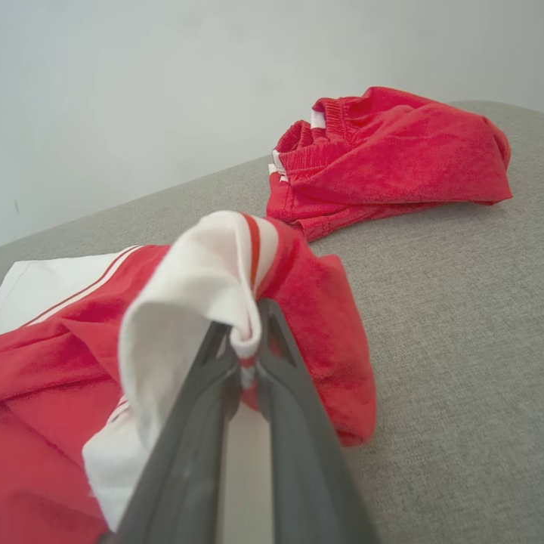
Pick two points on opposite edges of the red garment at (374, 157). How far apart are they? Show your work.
Actual size ≈ 16.9 cm
Edges: (270, 178), (501, 132)
Apparent size = √((501 - 270)² + (178 - 132)²) = 236 px
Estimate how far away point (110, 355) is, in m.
0.16
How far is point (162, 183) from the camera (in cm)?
54.7
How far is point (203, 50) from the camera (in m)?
0.46
